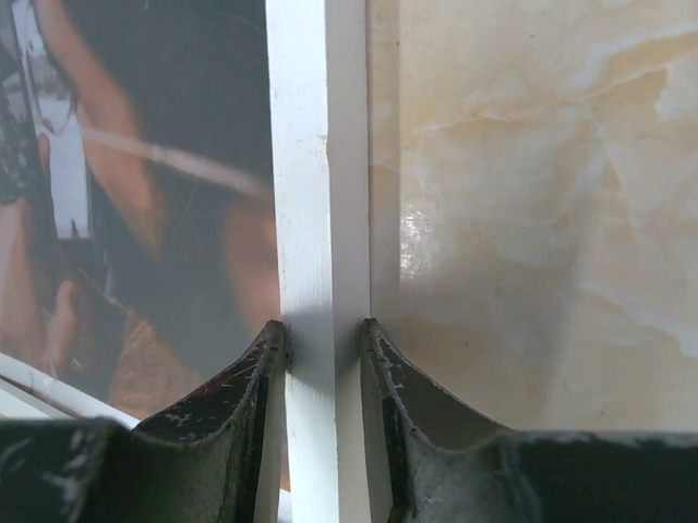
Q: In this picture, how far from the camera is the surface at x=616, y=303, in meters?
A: 0.107 meters
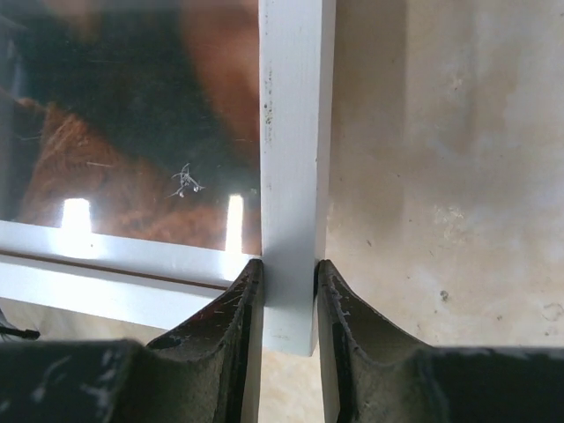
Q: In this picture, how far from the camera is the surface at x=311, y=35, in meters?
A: 0.116 meters
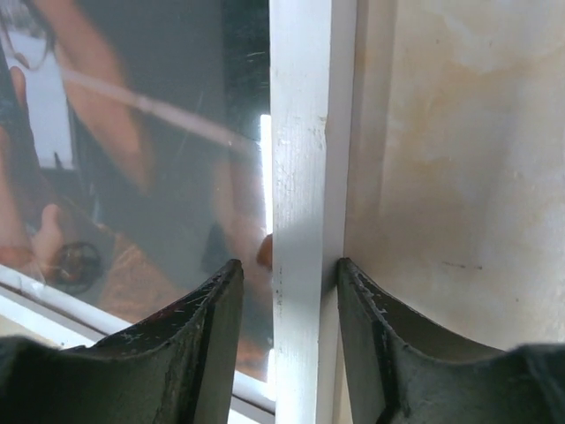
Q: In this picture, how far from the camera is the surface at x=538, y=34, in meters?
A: 0.097 meters
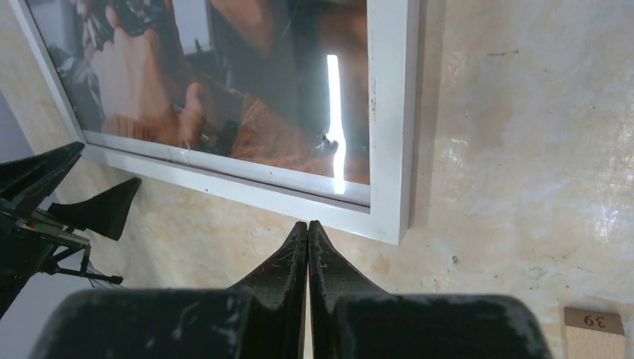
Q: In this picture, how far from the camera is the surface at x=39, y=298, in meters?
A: 0.693 meters
